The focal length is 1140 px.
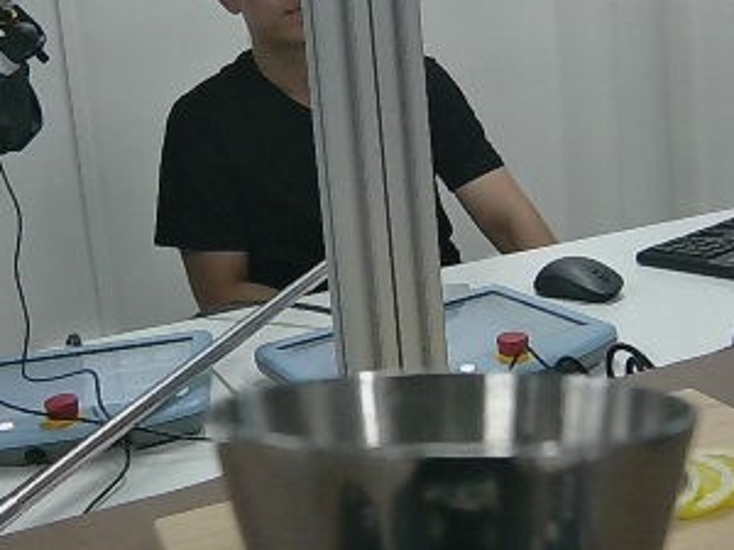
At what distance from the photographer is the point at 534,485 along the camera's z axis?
99mm

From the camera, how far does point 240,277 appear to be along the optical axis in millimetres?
1653

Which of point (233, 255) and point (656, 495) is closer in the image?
point (656, 495)

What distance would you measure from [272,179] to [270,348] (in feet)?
1.790

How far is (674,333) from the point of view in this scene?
1.156 metres

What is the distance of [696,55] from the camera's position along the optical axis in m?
2.621

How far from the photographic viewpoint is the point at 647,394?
153 millimetres

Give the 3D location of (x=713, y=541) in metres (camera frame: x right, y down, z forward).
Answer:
(0.154, 0.118, 0.517)

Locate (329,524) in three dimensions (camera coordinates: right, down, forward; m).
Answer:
(-0.003, 0.023, 0.105)

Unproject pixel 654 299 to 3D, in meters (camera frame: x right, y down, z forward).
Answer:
(0.321, 0.027, 1.281)

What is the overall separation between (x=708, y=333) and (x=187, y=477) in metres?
0.544

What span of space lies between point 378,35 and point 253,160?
1.016 m

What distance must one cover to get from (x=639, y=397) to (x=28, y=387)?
1004 mm

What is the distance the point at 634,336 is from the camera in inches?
45.61

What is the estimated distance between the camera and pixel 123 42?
97.52 inches

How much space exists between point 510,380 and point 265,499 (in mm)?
70

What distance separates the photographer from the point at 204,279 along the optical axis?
1.657m

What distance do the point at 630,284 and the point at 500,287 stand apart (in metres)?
0.183

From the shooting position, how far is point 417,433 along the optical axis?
173 mm
